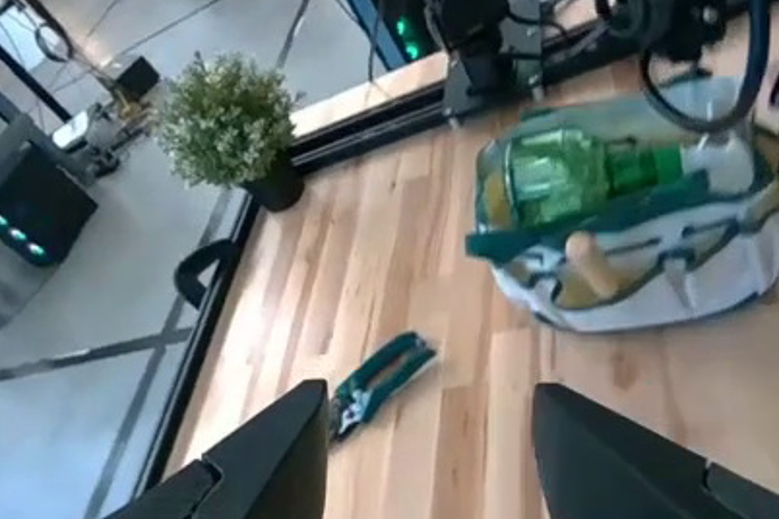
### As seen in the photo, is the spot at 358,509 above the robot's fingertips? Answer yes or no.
No.

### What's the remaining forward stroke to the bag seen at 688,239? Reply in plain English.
Depth-wise, along the approach, the bag seen at 688,239 lies in front of the fingers by 28.5 centimetres.

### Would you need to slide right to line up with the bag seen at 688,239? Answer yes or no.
yes

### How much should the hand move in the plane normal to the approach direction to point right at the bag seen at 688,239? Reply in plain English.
To center the bag seen at 688,239 on the tool axis, the gripper moves 18.9 centimetres to the right and 3.9 centimetres down.

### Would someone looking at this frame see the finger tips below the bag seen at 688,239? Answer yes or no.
Yes.

